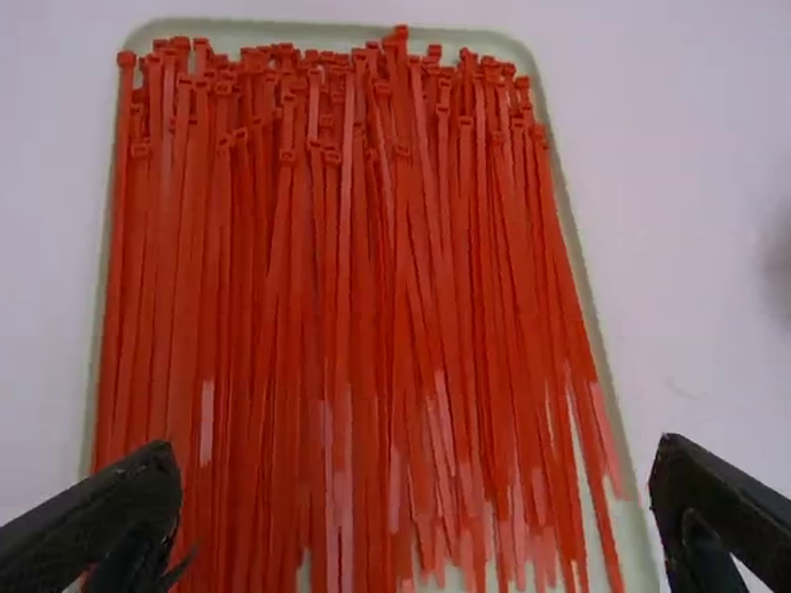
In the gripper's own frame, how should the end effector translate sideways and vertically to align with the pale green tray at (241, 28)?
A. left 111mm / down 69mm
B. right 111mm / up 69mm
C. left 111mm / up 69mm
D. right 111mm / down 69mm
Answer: C
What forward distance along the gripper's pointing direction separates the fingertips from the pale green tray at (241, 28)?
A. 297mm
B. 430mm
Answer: A
